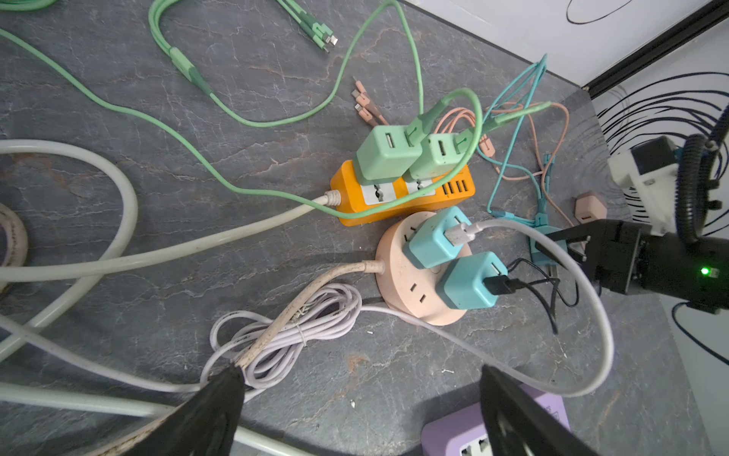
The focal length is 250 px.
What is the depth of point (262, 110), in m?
0.24
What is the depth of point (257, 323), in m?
0.18
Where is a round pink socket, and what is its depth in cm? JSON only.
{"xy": [398, 279], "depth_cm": 21.8}
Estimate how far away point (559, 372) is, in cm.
31.5
